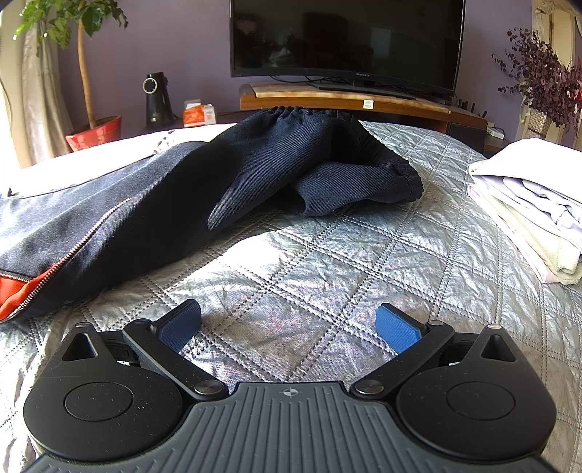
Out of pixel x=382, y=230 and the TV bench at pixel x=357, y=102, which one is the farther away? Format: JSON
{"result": "TV bench at pixel x=357, y=102"}
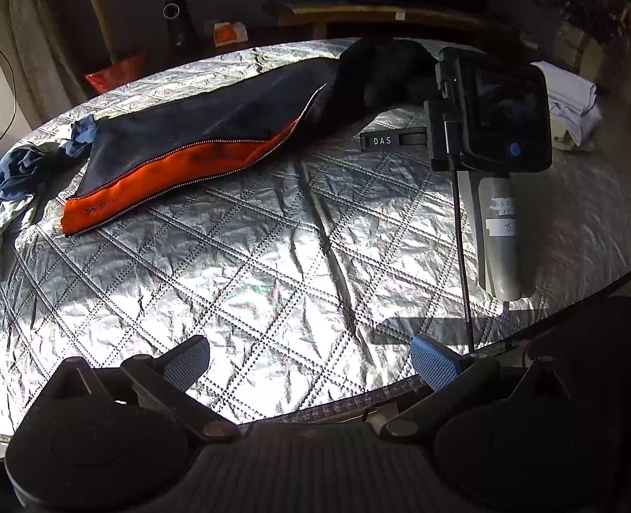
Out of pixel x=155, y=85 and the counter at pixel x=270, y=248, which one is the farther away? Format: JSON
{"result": "pixel x=155, y=85"}
